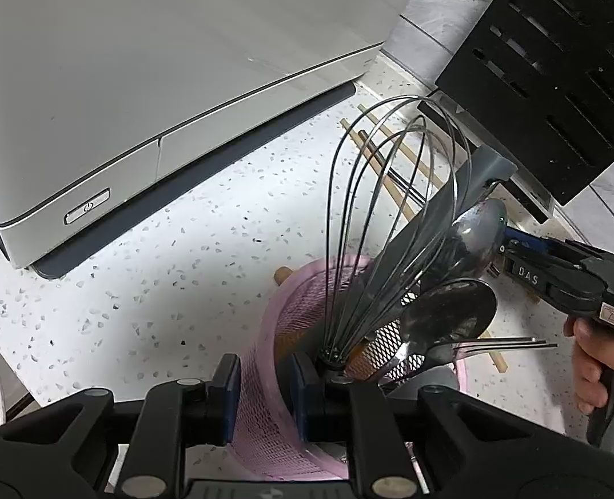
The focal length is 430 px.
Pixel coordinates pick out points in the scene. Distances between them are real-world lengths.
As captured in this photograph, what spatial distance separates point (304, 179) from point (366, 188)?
0.180 ft

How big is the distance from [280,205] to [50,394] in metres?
0.195

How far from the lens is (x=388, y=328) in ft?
0.479

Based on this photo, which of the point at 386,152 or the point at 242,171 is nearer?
the point at 242,171

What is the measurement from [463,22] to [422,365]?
33.8cm

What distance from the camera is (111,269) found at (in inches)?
8.93

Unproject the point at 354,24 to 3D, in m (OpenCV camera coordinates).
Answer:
(0.039, -0.174, 0.296)

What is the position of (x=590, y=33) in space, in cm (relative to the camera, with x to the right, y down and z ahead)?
(22.1, -16.5, 24.0)

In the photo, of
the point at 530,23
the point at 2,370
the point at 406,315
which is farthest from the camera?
the point at 530,23

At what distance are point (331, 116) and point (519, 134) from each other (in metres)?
0.172

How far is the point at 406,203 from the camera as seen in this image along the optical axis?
13.90 inches

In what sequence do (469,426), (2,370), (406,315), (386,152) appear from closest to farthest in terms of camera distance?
(469,426)
(406,315)
(2,370)
(386,152)

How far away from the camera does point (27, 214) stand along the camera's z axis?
157mm

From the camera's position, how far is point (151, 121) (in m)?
0.191

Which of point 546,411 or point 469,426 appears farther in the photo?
point 546,411

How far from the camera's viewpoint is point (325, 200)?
0.319 meters

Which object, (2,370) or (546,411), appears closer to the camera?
(2,370)

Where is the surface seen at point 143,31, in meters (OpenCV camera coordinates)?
(-0.061, -0.085, 0.140)

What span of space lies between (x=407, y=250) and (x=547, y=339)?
0.285 m

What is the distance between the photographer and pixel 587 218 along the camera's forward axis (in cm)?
37.2

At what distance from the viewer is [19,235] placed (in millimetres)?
163

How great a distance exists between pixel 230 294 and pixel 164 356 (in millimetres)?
56

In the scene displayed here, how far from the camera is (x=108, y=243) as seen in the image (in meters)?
0.232
